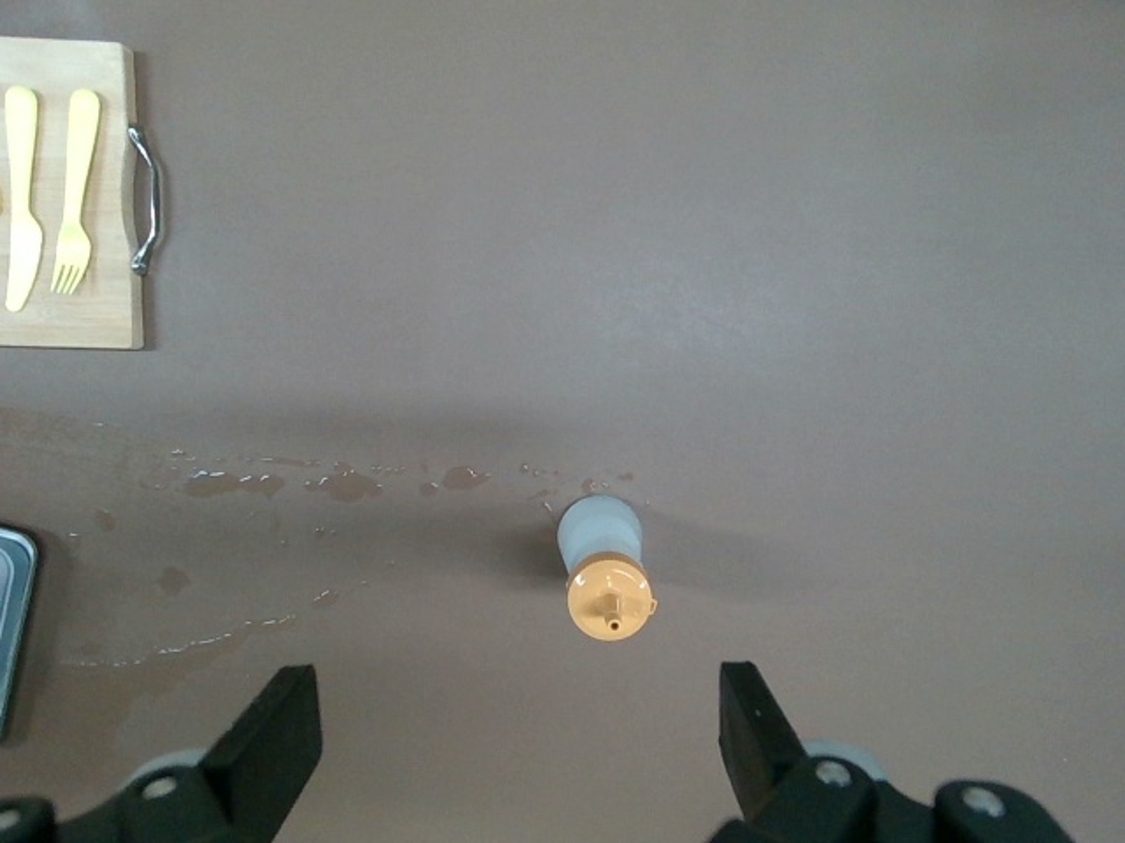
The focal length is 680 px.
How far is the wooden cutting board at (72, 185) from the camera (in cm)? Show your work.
Real size ≈ 23.8 cm
Edges: (72, 41), (72, 346)
Size in pixels = 346 - 41 = 305 px
Distance from the camera = focal length * real size / size in pixels = 680 * 23.8 / 305 = 53.1 cm
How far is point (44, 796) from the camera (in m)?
0.608
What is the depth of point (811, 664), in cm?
59.6
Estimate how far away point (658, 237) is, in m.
0.558
